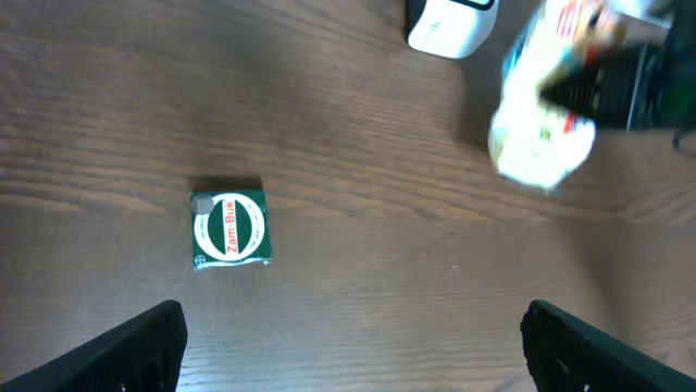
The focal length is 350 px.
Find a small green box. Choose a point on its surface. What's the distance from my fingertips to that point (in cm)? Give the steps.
Where the fingertips would meet: pixel (347, 321), depth ~ 9.5 cm
Small green box: pixel (231, 219), depth ~ 29.5 cm
Forward = object depth - fingertip depth = 29.5 - 9.5 = 20.0 cm
Right of the fingertips ~ -9.9 cm
Down from the fingertips ~ -1.5 cm
Total distance = sqrt(forward**2 + right**2 + down**2) = sqrt(20.0**2 + (-9.9)**2 + (-1.5)**2) = 22.4 cm
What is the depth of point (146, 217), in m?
0.295
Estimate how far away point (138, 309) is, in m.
0.283
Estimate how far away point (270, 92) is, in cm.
35.0
